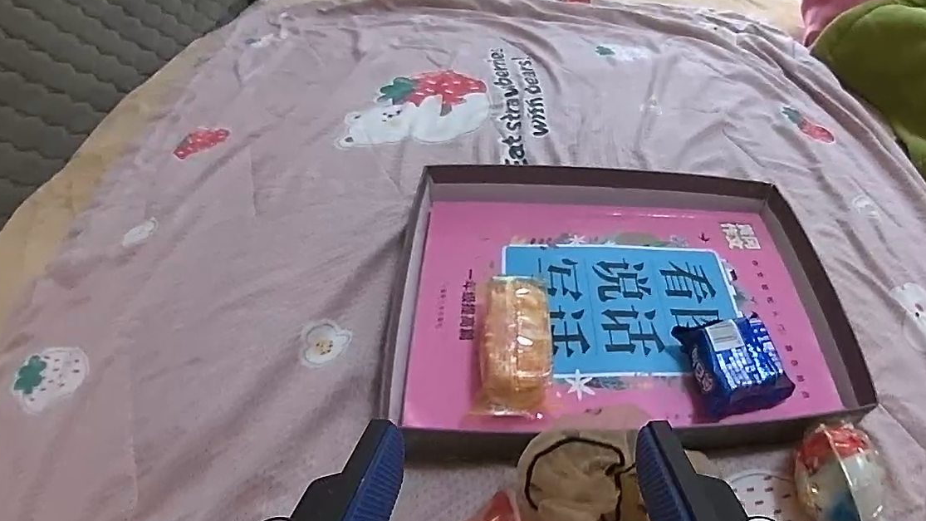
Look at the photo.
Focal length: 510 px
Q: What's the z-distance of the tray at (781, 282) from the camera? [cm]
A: I'd estimate 36.1 centimeters.
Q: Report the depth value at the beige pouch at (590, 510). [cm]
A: 21.0 centimeters.
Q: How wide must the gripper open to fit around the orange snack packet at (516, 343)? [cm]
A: Somewhere near 4.2 centimeters.
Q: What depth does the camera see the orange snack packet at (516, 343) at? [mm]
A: It's about 286 millimeters away.
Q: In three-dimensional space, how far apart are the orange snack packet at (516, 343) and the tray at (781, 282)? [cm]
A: Roughly 21.9 centimeters.
